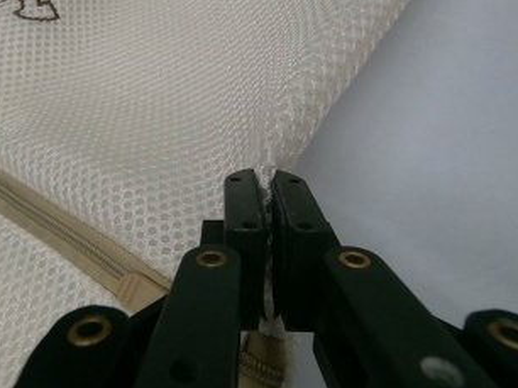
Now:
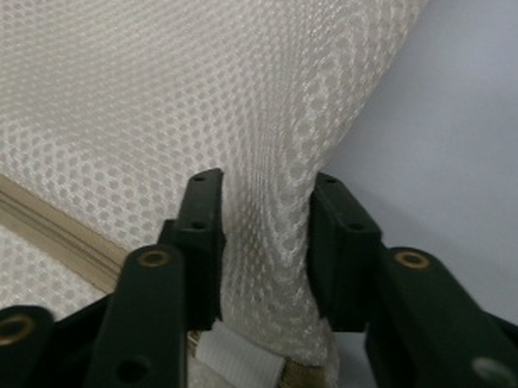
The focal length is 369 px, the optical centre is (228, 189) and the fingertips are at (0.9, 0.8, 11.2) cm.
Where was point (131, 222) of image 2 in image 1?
[138, 227]
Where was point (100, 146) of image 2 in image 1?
[111, 159]
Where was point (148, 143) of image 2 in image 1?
[151, 158]
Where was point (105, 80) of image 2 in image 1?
[116, 114]
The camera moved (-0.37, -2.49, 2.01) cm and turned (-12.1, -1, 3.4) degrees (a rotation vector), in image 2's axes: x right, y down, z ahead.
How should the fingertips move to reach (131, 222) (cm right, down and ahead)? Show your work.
Same point in image 1: (138, 227)
Lens distortion: small
With the camera's turn undone = (138, 227) rotated by (12.1, 1, -3.4) degrees = (145, 154)
Shift in y = 154 − 222 = -68 px
Pixels from centre = 154 − 189 = -35 px
Depth = (focal length × move down − pixels from centre × move ahead) / shift = (369 × (-2.49) − (-35) × 2.01) / (-68) = (-918.81 − (-70.35)) / (-68) = -848.46 / (-68) = 12.5 cm
Right of the camera = (x − centre x) × depth / focal length = (131 − 228) × 12.5 / 369 = -3.3 cm
Down from the camera = (y − centre y) × depth / focal length = (222 − 189) × 12.5 / 369 = 1.1 cm
From the fingertips = (right, down, depth) − fingertips = (-3.3, 1.1, 12.5) − (0.9, 0.8, 11.2) = (-4.2, 0.3, 1.3) cm
Would the fingertips close on that exact spot? maybe
